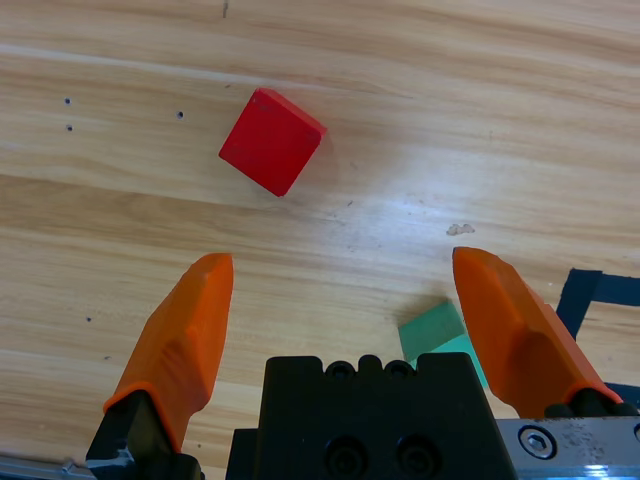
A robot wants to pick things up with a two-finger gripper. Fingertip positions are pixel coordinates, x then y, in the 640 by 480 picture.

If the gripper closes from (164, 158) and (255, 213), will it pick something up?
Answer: No

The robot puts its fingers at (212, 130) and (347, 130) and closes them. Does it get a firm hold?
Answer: Yes

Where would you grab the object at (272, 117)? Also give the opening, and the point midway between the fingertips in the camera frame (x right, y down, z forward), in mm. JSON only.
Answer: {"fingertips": [[232, 107], [324, 171]], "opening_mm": 63, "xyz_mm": [-23, -59, 224]}

